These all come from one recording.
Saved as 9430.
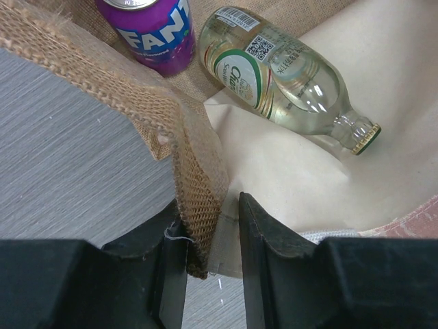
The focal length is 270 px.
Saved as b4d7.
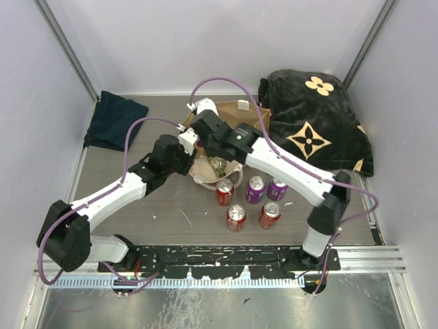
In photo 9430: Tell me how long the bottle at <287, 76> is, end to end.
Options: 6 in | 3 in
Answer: 6 in
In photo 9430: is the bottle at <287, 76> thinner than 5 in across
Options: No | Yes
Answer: Yes
